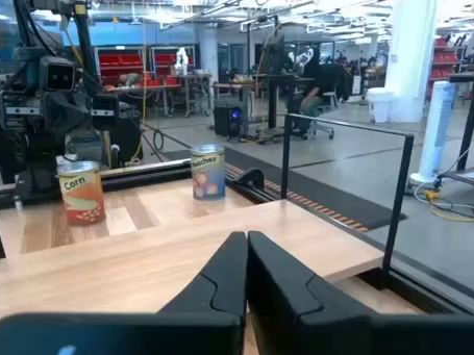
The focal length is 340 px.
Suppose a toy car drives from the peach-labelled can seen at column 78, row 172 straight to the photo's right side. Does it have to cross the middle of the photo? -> yes
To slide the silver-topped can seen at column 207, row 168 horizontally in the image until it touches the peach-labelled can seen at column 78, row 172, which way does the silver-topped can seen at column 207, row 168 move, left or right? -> left
